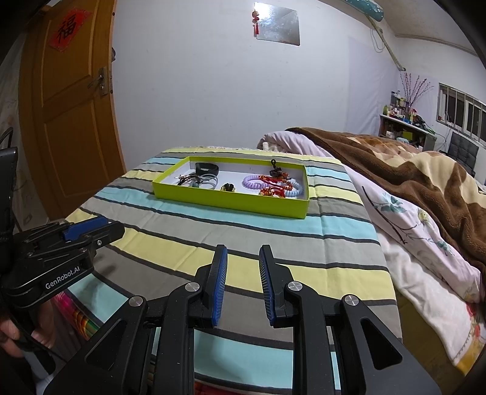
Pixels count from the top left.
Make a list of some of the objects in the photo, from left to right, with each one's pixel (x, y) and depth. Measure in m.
1. black bracelet: [183, 179]; 0.375 m
2. black bracelet: [201, 169]; 0.422 m
3. gray cable: [211, 180]; 0.388 m
4. lime green box: [232, 170]; 0.427 m
5. red hanging ornament: [277, 191]; 0.327 m
6. red hanging ornament: [285, 184]; 0.358 m
7. striped tablecloth: [335, 251]; 0.217 m

